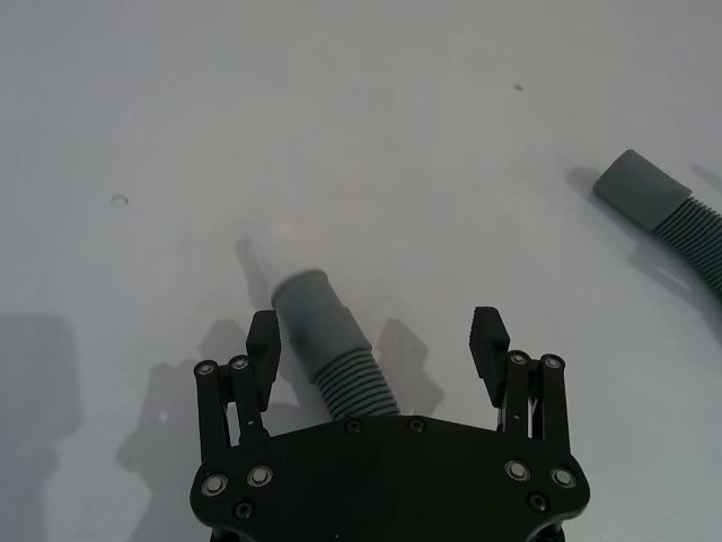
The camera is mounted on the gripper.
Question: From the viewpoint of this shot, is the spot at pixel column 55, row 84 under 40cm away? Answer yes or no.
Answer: yes

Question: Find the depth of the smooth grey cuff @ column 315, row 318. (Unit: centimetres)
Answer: about 16.2cm

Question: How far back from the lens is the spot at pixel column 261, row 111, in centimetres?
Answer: about 22.2cm

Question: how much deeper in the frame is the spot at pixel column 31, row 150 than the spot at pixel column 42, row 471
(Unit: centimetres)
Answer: about 5.1cm

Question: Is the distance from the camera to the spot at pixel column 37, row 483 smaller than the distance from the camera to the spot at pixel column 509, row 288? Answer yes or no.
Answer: yes

